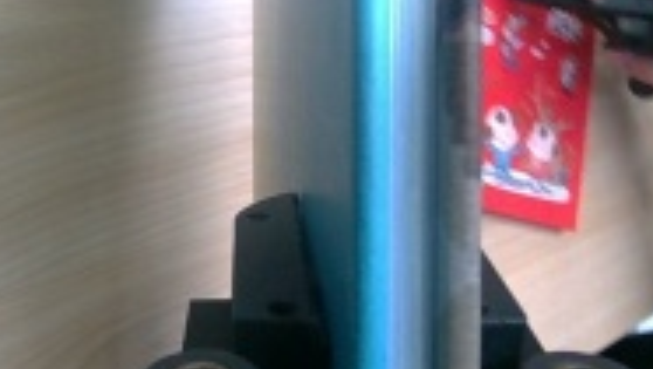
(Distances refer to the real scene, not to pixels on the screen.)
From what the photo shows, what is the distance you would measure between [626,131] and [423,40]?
1.781 feet

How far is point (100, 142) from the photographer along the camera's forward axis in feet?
1.068

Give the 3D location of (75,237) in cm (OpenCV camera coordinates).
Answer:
(-10.7, 2.2, 31.7)

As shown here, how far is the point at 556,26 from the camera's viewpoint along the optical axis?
1.663 feet

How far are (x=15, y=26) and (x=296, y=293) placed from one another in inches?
10.37

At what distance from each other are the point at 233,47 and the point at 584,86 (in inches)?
10.45

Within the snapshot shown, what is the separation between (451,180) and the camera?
0.226 feet

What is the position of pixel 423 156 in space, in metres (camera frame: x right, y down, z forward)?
(0.008, -0.002, 0.070)

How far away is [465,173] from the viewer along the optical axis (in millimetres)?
69

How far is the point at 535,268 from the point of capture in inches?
19.89

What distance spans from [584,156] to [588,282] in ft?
0.287

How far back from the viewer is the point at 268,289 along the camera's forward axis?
8.6cm

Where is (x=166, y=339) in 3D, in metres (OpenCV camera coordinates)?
(-0.073, 0.071, 0.341)

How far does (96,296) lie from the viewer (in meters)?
0.321

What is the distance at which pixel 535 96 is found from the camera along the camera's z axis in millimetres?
493

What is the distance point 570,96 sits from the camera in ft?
1.689

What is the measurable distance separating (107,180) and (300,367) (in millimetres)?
264
